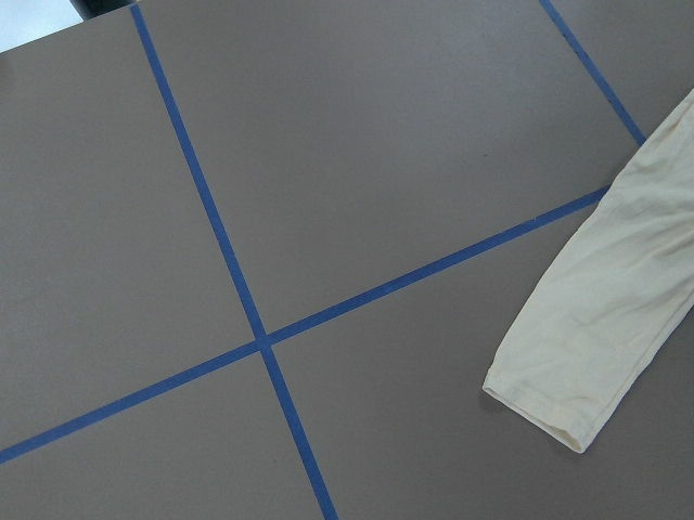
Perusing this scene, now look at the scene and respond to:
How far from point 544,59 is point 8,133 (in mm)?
544

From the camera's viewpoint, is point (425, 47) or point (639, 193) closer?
point (639, 193)

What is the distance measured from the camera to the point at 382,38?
52.2cm

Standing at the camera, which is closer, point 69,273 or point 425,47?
point 69,273

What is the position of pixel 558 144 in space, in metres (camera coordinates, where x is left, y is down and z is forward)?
(-0.203, -0.114, 0.483)

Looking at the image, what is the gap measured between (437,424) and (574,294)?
0.163 m

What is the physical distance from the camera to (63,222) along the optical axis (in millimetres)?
473

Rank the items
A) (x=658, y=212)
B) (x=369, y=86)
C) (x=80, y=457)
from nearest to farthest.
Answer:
1. (x=80, y=457)
2. (x=658, y=212)
3. (x=369, y=86)

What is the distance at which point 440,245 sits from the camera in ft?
1.502

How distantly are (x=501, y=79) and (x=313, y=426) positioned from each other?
0.377 meters

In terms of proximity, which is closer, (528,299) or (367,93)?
(528,299)

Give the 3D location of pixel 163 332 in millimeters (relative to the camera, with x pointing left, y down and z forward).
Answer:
(161, 60, 441)

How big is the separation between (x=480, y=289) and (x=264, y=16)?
362mm

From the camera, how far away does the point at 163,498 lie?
0.403 meters

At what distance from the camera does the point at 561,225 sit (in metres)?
0.461

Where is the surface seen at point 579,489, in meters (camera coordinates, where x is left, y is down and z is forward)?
(-0.183, 0.179, 0.397)

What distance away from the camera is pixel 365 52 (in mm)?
517

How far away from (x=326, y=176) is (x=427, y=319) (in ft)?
0.539

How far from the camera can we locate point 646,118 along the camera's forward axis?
1.602ft

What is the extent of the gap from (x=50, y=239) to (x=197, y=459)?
245 millimetres

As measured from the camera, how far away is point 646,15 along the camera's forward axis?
0.522 metres

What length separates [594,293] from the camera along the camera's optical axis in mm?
437

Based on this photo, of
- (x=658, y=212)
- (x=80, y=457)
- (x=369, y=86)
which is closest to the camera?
(x=80, y=457)
